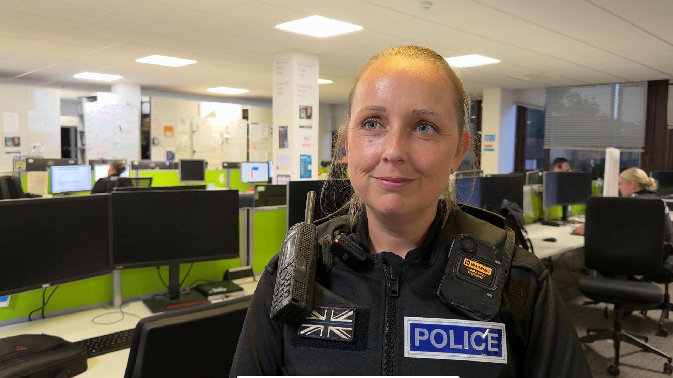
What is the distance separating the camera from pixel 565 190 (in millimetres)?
5184

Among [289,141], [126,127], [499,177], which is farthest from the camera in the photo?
[126,127]

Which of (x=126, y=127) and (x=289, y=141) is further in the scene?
(x=126, y=127)

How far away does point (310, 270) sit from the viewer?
0.84m

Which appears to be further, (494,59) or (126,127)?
(126,127)

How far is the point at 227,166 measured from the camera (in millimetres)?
7828

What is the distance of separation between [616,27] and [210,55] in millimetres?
4807

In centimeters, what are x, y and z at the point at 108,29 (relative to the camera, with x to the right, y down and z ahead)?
(-241, -169, 502)

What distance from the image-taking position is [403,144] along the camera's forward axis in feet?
2.67

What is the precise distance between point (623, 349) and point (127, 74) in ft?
27.3

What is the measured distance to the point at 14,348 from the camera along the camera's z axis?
1.54 m

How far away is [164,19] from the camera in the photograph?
14.9 ft

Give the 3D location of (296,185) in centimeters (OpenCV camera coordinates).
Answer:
(-24, -2, 280)

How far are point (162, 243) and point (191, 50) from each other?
4.56 m

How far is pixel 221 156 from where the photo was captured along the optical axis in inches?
436

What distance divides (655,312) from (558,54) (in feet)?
10.8

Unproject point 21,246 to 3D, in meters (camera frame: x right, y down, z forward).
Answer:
(-1.19, 0.22, 1.79)

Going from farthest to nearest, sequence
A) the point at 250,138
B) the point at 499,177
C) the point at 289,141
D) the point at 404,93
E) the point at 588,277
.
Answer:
the point at 250,138 > the point at 289,141 > the point at 499,177 > the point at 588,277 > the point at 404,93

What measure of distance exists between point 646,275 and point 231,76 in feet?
23.6

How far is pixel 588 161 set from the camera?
975 centimetres

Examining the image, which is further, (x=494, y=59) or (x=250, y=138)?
(x=250, y=138)

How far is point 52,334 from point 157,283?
1.85 ft

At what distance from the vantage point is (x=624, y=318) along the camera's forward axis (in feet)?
13.9
